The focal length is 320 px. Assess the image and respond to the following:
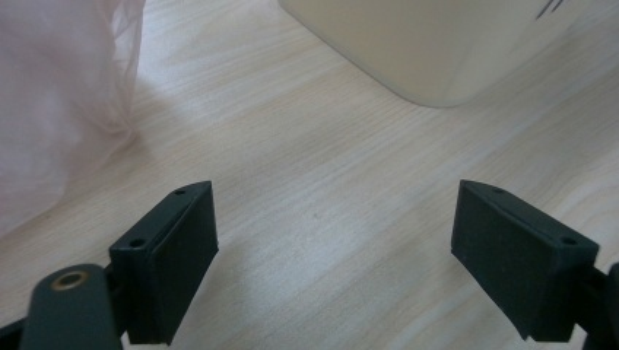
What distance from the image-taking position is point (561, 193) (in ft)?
0.423

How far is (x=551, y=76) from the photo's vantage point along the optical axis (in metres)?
0.165

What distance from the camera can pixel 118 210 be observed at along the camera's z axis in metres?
0.123

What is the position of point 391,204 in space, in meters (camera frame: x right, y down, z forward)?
(0.033, 0.012, 0.126)

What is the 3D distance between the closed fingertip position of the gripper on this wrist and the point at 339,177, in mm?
20

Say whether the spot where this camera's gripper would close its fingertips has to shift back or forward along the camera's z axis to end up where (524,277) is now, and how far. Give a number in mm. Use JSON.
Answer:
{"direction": "back", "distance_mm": 46}

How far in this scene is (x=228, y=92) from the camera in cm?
15.6

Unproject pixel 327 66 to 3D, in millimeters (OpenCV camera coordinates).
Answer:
(10, -58, 167)

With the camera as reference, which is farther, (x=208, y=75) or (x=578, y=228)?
(x=208, y=75)

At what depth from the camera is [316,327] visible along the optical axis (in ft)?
0.336

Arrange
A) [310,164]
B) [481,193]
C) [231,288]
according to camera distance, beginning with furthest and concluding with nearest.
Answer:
[310,164]
[231,288]
[481,193]

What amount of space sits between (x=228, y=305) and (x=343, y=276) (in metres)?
0.040

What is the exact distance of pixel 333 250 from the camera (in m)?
0.116

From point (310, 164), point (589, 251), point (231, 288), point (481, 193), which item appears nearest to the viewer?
point (589, 251)

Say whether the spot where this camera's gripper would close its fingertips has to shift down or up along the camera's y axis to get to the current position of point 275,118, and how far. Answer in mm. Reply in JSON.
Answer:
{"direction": "up", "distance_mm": 34}

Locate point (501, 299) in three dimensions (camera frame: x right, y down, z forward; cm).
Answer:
(4.5, 2.9, 7.4)

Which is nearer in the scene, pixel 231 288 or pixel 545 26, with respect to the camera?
pixel 231 288

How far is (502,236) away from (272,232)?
7.5 centimetres

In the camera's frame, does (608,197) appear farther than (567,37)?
No

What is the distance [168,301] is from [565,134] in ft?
0.568

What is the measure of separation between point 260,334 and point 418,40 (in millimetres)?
125

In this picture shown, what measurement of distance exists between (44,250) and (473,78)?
18.2 centimetres

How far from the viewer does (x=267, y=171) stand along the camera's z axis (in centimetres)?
13.3

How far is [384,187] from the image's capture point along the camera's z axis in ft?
0.426

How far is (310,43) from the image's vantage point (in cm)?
17.7

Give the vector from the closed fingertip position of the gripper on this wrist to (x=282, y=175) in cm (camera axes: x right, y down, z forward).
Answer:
(-2.1, -0.7, 1.9)

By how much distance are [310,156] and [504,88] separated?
0.108 metres
